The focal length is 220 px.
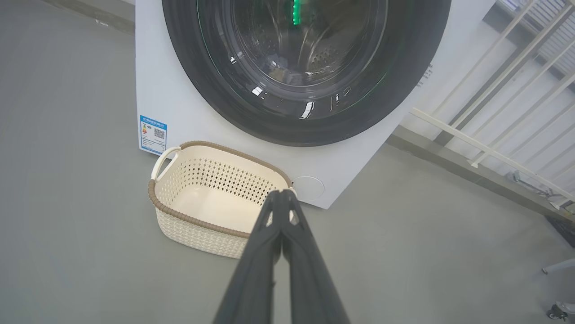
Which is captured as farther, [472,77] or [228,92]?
[472,77]

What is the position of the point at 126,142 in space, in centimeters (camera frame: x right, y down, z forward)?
(-44.8, -4.5, 60.2)

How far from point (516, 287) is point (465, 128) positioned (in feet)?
3.19

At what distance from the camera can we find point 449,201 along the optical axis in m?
1.12

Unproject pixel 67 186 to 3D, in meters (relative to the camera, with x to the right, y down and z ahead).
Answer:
(-0.478, 0.060, 0.460)

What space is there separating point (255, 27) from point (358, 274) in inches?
25.08

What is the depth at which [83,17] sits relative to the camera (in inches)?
36.32

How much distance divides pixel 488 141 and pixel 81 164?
2070mm

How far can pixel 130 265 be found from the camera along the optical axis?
405 millimetres

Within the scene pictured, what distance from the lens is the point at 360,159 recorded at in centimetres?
56.4

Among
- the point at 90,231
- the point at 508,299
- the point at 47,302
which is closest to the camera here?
the point at 47,302

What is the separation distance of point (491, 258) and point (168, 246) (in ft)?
3.94

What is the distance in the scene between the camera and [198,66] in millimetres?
416

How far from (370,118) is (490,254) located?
0.95 metres

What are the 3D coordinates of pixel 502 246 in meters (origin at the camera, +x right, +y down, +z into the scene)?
(0.996, 0.406, 0.981)

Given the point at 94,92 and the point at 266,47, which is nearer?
the point at 266,47

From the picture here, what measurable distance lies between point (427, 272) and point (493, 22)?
1251mm

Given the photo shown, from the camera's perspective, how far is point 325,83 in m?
0.47

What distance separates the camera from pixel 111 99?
698 mm

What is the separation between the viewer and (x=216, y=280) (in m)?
0.44

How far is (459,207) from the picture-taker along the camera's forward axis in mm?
1113

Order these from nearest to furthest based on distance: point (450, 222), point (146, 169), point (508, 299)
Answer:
1. point (146, 169)
2. point (508, 299)
3. point (450, 222)

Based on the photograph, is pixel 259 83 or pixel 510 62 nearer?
pixel 259 83
